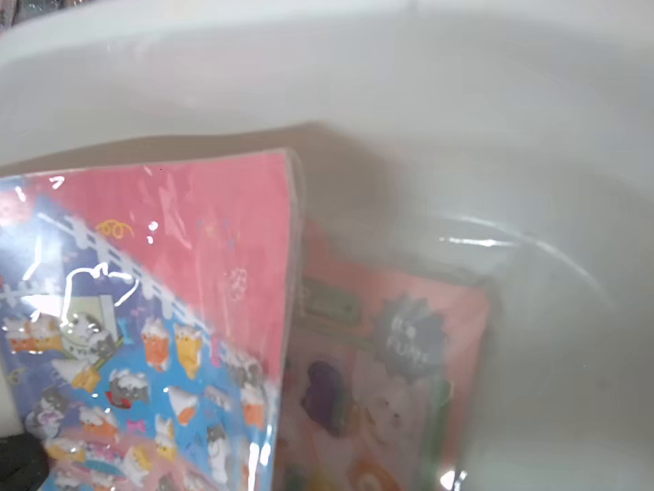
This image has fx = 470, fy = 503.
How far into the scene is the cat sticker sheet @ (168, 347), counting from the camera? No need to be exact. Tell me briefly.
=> Close to 10 centimeters.
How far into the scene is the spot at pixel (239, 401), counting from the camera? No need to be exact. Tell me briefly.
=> Close to 10 centimeters.
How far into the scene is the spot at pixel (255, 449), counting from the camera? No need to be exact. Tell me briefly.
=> Close to 10 centimeters.
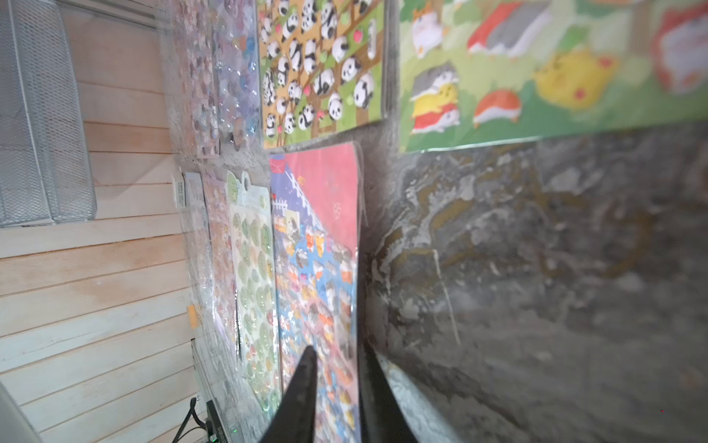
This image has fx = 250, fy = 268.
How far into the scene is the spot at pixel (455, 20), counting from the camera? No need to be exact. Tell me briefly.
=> Close to 6 centimeters.
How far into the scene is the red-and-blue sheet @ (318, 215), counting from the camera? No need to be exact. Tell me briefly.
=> Close to 12 centimeters.
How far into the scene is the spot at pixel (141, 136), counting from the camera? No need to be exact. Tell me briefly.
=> Close to 55 centimeters.
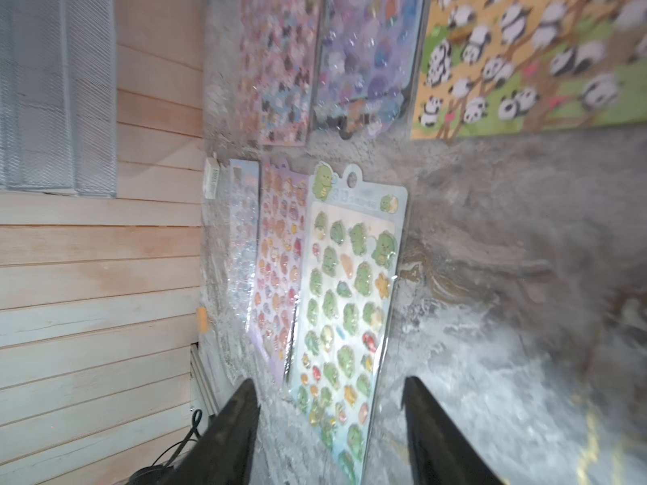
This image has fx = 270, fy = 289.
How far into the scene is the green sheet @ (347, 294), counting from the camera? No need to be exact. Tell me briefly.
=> Close to 19 centimeters.
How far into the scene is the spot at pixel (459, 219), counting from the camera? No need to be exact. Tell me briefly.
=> Close to 12 centimeters.
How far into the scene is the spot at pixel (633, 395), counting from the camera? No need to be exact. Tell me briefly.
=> Close to 8 centimeters.
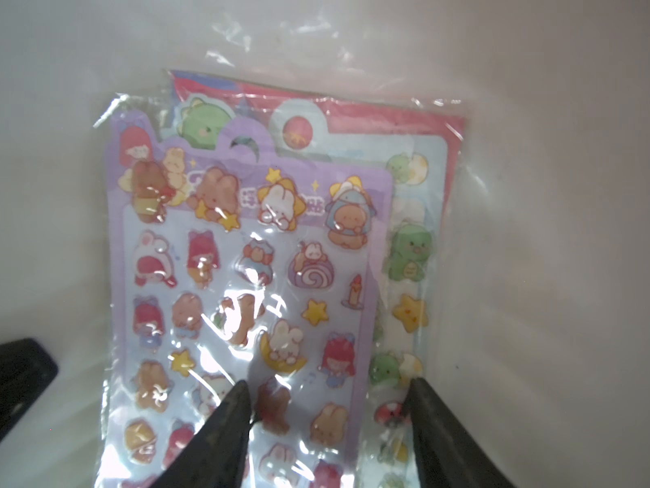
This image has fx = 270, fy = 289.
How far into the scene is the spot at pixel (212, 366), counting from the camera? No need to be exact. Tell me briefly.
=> Close to 10 centimeters.
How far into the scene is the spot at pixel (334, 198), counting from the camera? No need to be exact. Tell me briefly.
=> Close to 8 centimeters.
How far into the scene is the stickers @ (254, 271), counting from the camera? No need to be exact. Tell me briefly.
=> Close to 9 centimeters.
